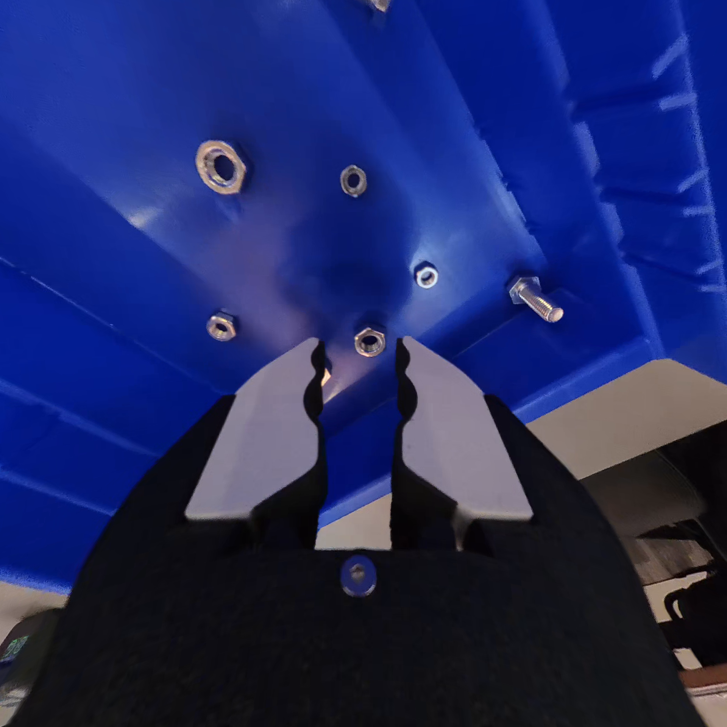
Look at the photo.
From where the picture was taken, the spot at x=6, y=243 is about 5.2 in away.
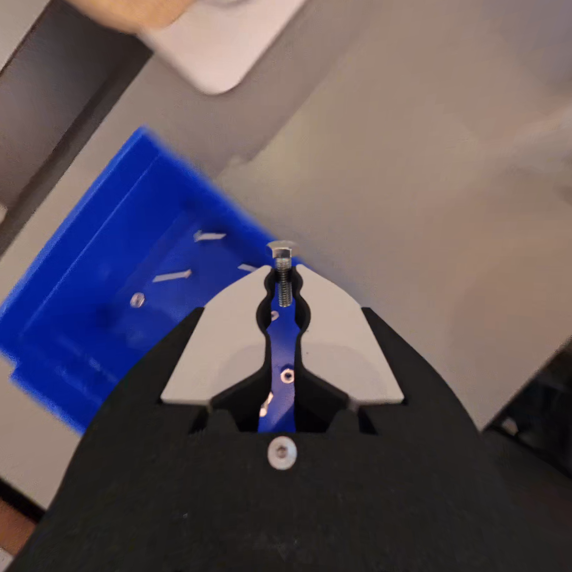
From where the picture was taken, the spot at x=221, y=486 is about 1.7 in away.
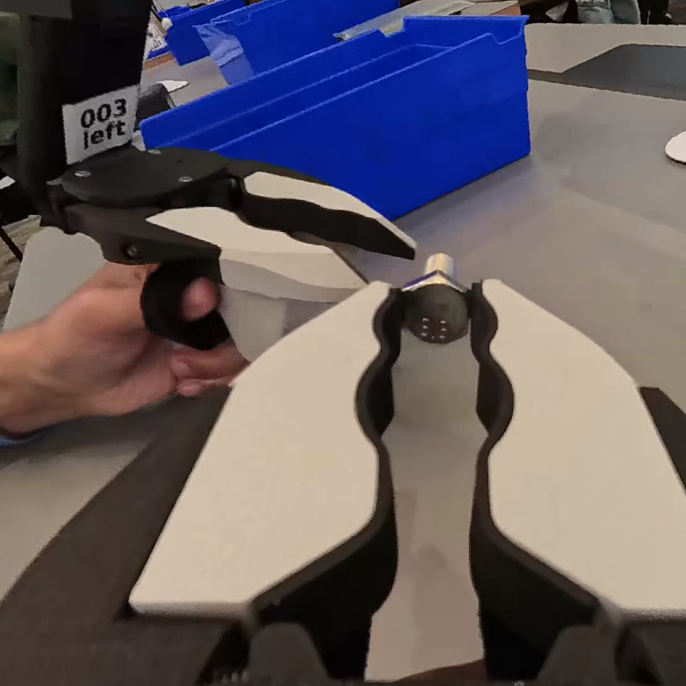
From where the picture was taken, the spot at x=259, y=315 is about 9.6 in away.
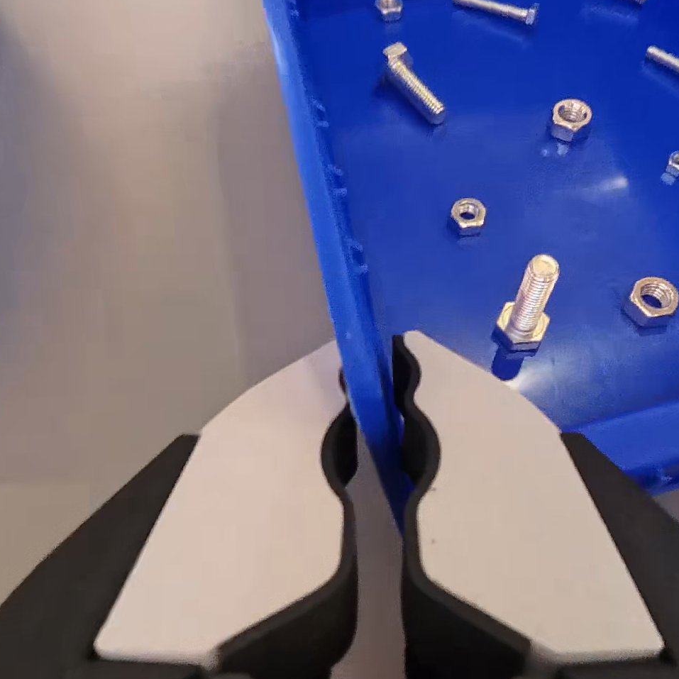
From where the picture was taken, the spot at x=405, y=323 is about 8.2 in away.
